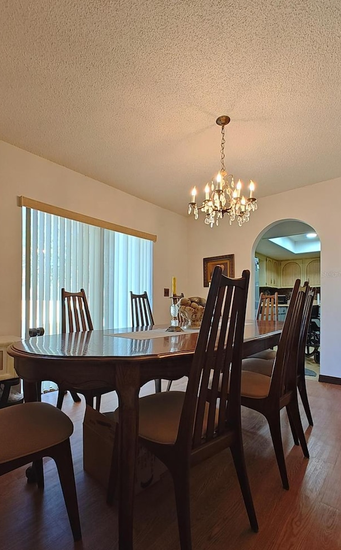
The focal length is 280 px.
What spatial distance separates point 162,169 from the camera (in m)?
3.27

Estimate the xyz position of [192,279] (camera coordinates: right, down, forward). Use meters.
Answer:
(0.39, 0.08, 4.95)

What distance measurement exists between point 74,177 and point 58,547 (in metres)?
3.18

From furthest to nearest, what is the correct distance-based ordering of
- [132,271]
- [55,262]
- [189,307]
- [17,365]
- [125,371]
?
1. [132,271]
2. [55,262]
3. [189,307]
4. [17,365]
5. [125,371]

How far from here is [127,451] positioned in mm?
1055

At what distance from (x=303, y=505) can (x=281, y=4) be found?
8.03 ft

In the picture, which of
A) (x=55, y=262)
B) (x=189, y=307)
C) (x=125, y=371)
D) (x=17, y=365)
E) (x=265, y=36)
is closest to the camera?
(x=125, y=371)

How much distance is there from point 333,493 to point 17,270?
2940 millimetres

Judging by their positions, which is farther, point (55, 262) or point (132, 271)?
point (132, 271)

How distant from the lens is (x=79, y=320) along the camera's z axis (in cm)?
285

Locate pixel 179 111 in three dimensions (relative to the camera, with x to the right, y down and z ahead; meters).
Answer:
(0.07, -1.29, 2.22)

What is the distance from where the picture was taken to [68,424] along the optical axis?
1207 millimetres

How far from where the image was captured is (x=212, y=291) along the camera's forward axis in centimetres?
102

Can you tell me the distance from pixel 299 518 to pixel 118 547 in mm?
800

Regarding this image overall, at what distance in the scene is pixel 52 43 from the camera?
163 cm

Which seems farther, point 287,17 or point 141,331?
point 141,331

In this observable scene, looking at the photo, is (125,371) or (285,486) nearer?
(125,371)

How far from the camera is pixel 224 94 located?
202cm

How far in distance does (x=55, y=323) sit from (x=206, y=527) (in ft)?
7.89

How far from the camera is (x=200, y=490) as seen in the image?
1.46m

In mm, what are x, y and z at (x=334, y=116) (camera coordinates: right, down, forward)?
(1336, -1291, 2279)

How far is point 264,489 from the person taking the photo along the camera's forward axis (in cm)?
148

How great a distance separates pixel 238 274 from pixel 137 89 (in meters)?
2.90
